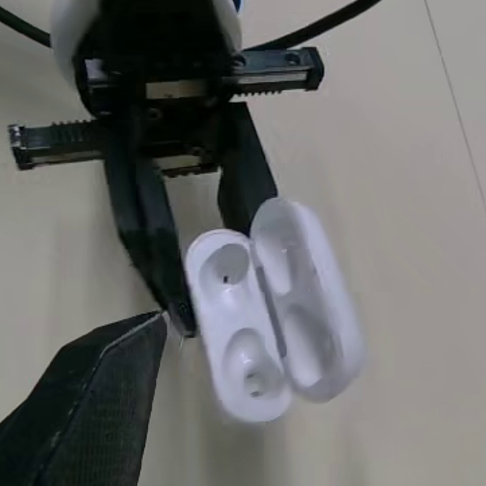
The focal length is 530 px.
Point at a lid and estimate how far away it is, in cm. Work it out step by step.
Pixel: (300, 243)
Endpoints: (280, 198), (336, 396)
Span in pixels = sqrt((336 - 280)^2 + (396 - 198)^2) = 206 px
Physical span: about 5.4 cm
Distance = focal length * physical span / span in pixels = 530 * 5.4 / 206 = 13.9 cm
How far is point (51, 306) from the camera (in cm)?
22.9
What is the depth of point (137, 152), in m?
0.160
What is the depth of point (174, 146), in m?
0.177
